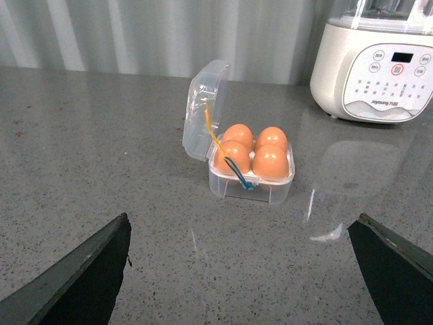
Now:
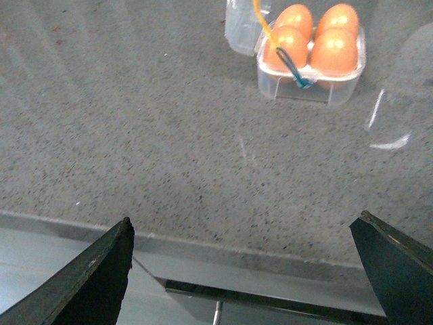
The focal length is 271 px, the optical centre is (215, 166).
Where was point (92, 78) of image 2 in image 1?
[49, 170]
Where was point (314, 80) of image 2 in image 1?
[256, 183]
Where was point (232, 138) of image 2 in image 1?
[186, 233]
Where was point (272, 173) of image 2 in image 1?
[223, 267]
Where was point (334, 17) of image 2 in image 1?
[269, 135]
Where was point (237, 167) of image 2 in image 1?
[191, 262]
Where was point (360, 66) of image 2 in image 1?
[291, 173]
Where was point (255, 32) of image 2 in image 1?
[207, 142]
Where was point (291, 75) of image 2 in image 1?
[238, 179]
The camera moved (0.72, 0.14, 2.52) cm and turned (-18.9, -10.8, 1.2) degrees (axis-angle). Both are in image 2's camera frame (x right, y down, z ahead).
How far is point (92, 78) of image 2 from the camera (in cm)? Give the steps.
Match in image 1: (49, 170)
Lens distortion: small
With the camera's turn undone = (49, 170) rotated by (18.9, 10.8, -1.2) degrees = (106, 84)
Parallax in x = 106 − 92 = 14 px
Pixels from centre = 106 − 215 = -109 px
Depth = (focal length × move right − pixels from centre × move ahead) ÷ parallax = (271 × 0.72 − (-109) × 2.52) ÷ 14 = (195.12 − (-274.68)) ÷ 14 = 469.8 ÷ 14 = 33.6 cm
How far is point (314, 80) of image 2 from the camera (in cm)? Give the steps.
Match in image 1: (256, 183)
Lens distortion: small
With the camera's turn undone = (256, 183) rotated by (18.9, 10.8, -1.2) degrees = (313, 89)
Parallax in y = 89 − 80 = 9 px, too small to triangulate
Depth by eye ≈ 24.2 cm
